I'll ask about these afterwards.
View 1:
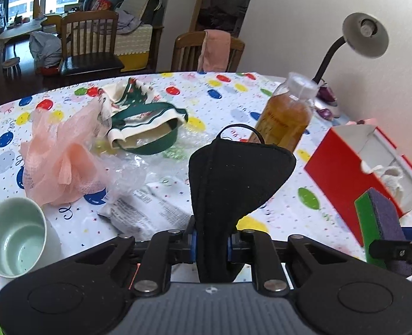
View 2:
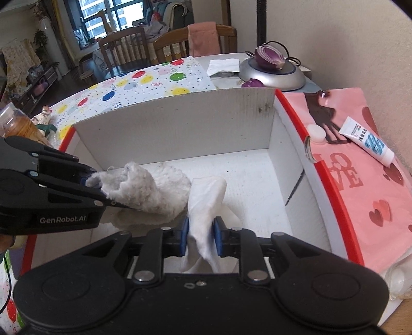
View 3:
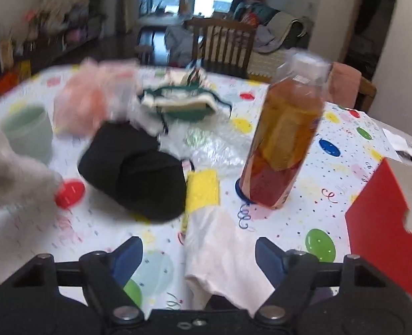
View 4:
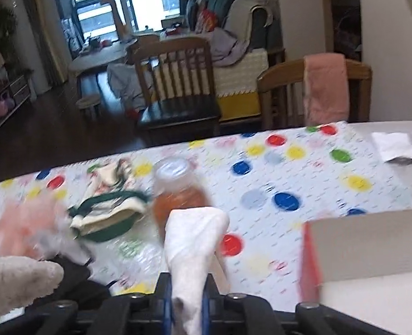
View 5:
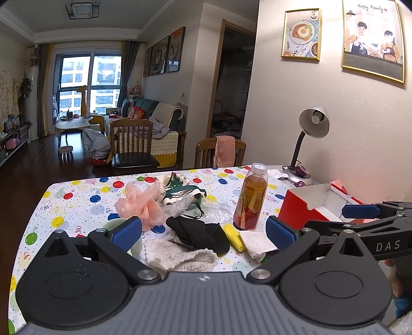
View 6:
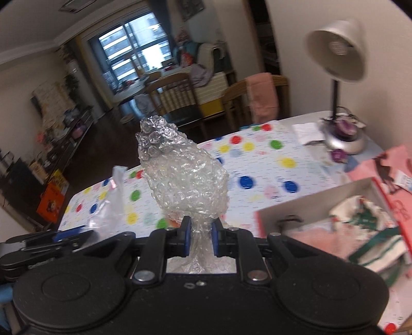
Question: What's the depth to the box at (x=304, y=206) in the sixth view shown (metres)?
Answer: roughly 0.316 m

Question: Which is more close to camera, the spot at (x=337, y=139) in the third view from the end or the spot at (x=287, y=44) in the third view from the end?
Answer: the spot at (x=337, y=139) in the third view from the end

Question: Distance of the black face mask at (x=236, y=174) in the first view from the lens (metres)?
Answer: roughly 0.126 m

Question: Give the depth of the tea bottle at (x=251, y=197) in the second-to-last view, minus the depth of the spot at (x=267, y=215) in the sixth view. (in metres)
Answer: 0.140 m

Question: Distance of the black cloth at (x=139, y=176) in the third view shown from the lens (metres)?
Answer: roughly 0.248 m

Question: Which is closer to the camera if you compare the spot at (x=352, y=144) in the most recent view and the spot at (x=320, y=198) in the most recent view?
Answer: the spot at (x=320, y=198) in the most recent view

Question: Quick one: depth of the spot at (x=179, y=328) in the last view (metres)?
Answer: roughly 0.038 m

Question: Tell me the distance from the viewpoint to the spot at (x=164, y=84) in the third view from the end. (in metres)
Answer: roughly 1.876 m

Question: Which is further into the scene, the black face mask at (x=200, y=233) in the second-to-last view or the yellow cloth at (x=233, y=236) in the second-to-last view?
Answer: the yellow cloth

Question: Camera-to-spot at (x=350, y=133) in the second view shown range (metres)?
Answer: roughly 0.258 m

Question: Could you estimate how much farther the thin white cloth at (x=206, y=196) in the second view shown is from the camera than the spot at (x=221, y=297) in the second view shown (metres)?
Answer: roughly 0.111 m

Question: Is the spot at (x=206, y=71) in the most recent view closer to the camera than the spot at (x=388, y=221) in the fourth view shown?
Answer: no

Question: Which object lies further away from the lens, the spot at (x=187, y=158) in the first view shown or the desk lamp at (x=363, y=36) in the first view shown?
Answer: the desk lamp at (x=363, y=36) in the first view shown

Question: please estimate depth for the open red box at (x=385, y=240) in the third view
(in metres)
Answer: roughly 0.197 m

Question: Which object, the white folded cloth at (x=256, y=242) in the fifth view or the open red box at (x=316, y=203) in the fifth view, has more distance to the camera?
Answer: the open red box

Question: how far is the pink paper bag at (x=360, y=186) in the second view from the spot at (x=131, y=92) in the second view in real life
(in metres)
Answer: roughly 0.516 m

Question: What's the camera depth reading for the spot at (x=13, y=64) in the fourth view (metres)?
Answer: roughly 3.707 m

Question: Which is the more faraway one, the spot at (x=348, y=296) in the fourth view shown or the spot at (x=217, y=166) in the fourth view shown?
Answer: the spot at (x=217, y=166) in the fourth view shown

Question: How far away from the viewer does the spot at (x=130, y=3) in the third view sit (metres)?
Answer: roughly 3.691 m

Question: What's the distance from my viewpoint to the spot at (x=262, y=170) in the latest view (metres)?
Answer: roughly 0.512 m

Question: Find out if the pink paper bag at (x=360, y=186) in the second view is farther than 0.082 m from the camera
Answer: yes

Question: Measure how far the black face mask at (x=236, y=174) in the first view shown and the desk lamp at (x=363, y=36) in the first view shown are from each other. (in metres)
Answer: roughly 0.605 m

